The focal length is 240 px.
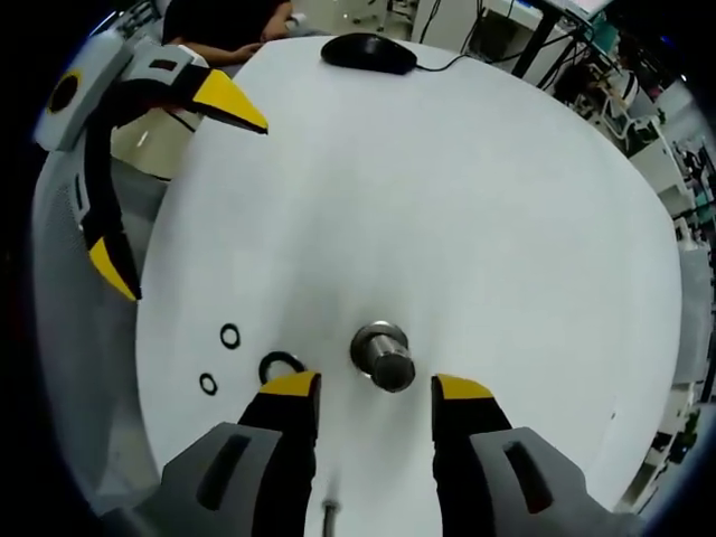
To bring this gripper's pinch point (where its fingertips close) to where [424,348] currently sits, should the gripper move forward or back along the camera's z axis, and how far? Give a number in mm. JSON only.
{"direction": "forward", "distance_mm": 27}

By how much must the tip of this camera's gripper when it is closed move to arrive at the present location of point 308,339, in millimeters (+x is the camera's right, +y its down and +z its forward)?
(-43, -18, 25)

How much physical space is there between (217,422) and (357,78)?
0.350m

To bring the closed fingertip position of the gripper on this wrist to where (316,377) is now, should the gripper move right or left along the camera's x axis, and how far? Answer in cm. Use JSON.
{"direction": "left", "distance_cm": 2.7}

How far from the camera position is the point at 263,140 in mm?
173

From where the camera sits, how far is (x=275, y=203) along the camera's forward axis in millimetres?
164

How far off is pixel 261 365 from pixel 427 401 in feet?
0.392

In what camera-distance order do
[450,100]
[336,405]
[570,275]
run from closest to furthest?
[336,405]
[570,275]
[450,100]

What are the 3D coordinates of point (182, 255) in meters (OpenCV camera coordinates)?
(-0.154, -0.015, 0.156)

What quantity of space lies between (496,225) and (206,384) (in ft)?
0.863

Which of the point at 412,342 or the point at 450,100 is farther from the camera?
the point at 450,100

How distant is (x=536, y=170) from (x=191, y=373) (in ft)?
1.204

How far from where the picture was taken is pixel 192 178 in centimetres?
16.7

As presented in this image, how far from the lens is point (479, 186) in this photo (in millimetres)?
172

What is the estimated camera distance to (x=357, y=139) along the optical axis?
175mm

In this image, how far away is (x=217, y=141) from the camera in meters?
0.174

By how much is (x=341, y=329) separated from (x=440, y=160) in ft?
0.501

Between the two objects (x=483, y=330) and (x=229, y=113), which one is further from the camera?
(x=483, y=330)

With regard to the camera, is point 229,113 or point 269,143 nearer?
point 229,113

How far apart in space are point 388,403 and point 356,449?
4.6 centimetres

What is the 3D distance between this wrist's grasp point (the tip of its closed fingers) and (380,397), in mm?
31

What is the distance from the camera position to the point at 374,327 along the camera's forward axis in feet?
0.491

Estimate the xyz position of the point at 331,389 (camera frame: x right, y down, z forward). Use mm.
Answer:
(-23, 78, 146)

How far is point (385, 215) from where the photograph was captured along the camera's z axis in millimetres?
165

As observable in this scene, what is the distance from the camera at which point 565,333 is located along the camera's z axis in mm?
156

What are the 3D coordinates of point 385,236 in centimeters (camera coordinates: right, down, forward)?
(1.3, -2.6, 16.2)

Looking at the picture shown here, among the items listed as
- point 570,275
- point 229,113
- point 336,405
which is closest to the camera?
point 229,113
